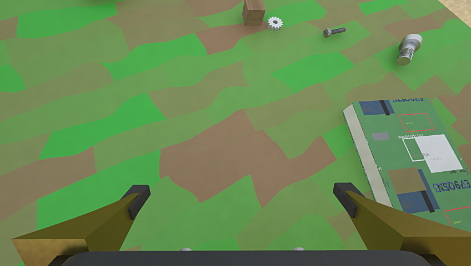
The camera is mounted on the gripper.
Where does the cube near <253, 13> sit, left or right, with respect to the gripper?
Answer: right
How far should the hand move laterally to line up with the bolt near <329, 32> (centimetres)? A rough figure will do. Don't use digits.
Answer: sixteen centimetres to the right
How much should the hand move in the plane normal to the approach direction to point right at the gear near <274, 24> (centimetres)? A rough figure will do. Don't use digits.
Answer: six centimetres to the right, fourteen centimetres up
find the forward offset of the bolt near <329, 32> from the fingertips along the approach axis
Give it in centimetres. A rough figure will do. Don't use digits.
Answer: thirty centimetres
